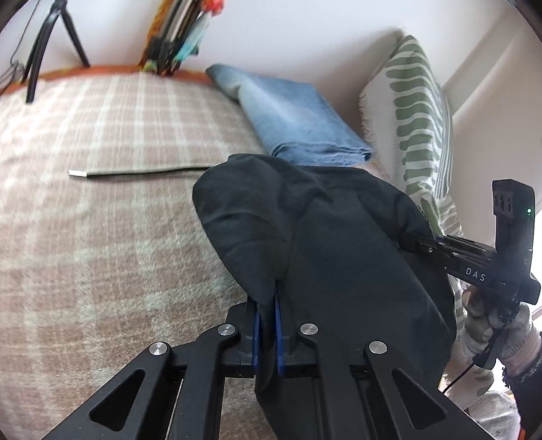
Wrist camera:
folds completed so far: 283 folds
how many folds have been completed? 283 folds
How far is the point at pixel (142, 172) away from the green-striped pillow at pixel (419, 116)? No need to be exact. Approximately 65 centimeters.
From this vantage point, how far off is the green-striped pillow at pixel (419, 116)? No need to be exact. Somewhere near 46 centimeters.
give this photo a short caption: robot gripper over dark cloth on a table
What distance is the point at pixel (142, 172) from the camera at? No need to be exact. Somewhere near 17 centimeters.
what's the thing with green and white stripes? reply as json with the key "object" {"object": "pillow"}
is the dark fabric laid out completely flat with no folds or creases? no, it's draped and creased.
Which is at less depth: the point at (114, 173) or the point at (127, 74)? Should be the point at (114, 173).
